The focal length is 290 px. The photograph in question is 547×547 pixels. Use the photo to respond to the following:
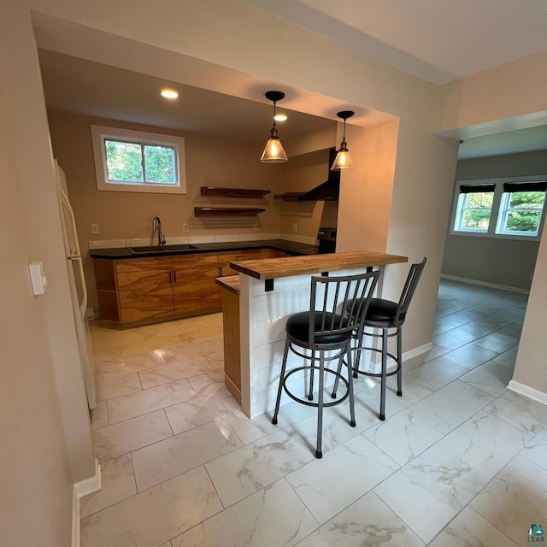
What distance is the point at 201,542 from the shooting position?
1.29 m

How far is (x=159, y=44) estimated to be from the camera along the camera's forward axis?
1297mm

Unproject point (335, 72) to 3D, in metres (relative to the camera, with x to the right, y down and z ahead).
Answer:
(0.39, -1.25, 1.79)

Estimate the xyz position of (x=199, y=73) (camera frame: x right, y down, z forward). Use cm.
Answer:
(-39, -106, 153)

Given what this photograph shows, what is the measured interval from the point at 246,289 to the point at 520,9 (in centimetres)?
210

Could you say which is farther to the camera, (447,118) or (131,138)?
(131,138)

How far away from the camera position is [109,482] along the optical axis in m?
1.57

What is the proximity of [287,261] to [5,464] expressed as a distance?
5.06 ft

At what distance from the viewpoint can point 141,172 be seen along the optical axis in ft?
12.5

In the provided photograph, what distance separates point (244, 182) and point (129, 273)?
7.27 feet

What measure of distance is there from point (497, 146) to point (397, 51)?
153 inches

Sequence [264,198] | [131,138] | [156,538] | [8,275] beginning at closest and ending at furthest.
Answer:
1. [8,275]
2. [156,538]
3. [131,138]
4. [264,198]

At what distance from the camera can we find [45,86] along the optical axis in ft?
8.20

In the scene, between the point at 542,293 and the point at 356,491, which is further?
the point at 542,293

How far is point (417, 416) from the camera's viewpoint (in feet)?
6.88

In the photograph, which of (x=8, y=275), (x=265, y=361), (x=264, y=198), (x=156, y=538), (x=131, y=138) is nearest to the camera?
(x=8, y=275)

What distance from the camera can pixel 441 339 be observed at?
11.0 feet

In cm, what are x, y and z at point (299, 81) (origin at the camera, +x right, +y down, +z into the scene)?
(15, -111, 167)

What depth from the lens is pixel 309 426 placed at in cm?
199

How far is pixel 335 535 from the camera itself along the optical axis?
1326mm

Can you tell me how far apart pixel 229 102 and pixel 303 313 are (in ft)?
7.08

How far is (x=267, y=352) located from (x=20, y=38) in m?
1.95
